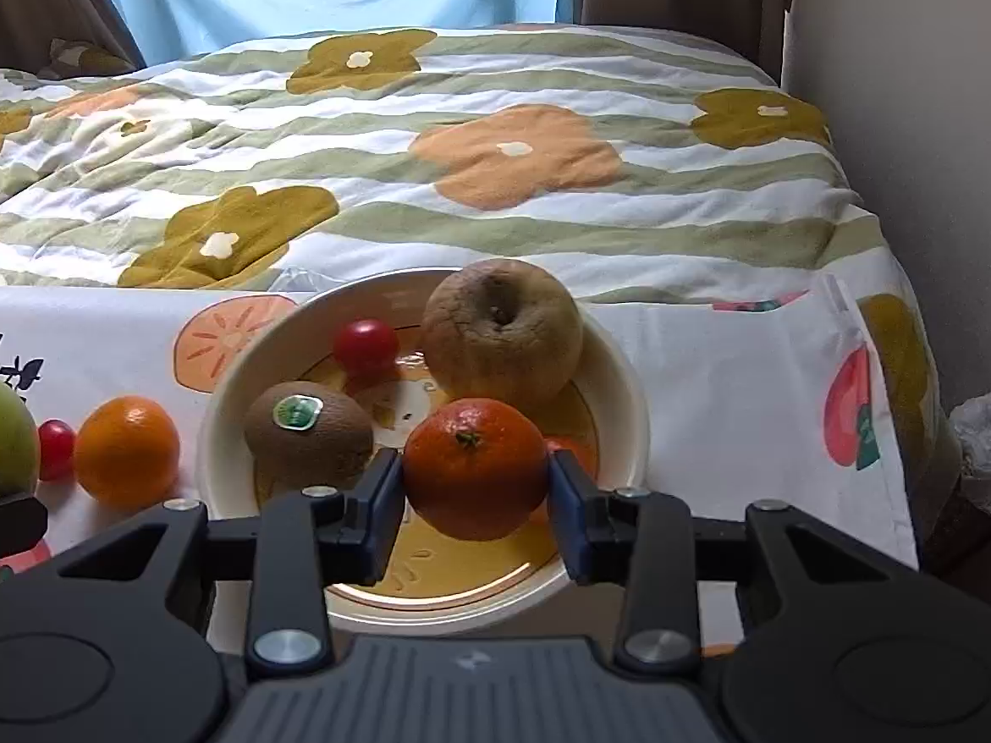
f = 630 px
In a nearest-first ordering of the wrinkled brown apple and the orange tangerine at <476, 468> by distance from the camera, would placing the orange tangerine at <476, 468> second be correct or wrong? wrong
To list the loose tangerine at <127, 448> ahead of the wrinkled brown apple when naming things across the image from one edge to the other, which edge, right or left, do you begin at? left
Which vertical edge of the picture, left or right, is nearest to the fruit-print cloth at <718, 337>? right
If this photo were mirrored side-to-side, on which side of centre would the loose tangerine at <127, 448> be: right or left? right
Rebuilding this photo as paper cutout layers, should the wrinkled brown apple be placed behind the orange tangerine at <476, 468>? yes
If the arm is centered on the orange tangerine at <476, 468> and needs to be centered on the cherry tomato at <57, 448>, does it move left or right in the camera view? left
